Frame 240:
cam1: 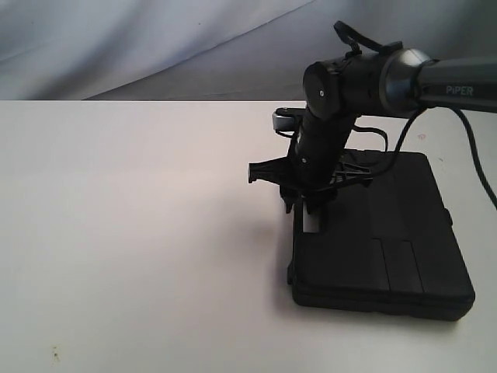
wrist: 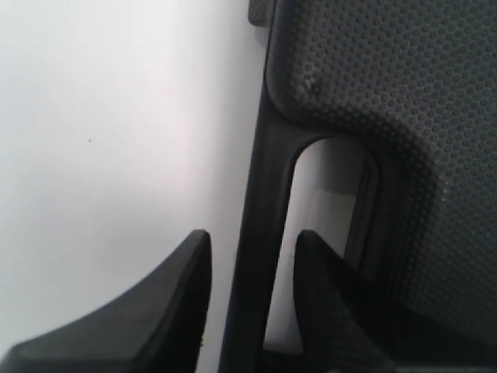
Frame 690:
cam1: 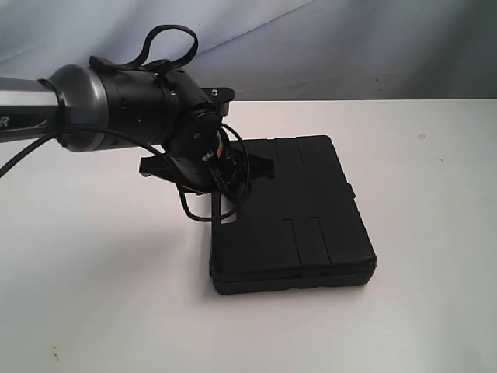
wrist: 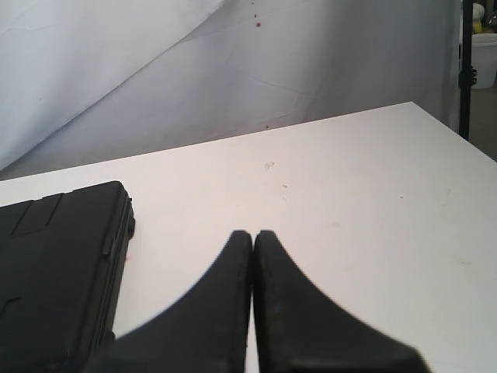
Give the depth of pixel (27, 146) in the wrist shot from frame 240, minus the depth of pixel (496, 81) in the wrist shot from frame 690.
-241 centimeters.
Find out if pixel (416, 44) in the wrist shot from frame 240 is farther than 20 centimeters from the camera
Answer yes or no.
No.
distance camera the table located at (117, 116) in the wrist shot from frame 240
Approx. 16 centimeters.
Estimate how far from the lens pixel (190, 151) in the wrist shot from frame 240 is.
Approx. 16 centimeters.
